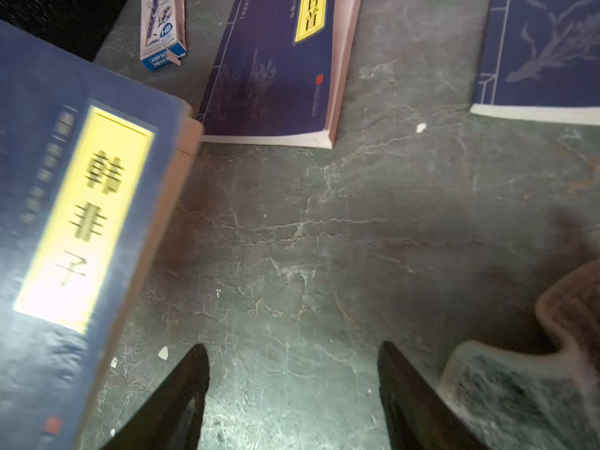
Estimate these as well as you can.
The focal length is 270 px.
Of the gripper's right or left sides in the wrist camera view, which one lacks the dark blue book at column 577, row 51?
left
Which way, left or right, would I slide the gripper in a photo edit to move it away from the dark blue book?
left
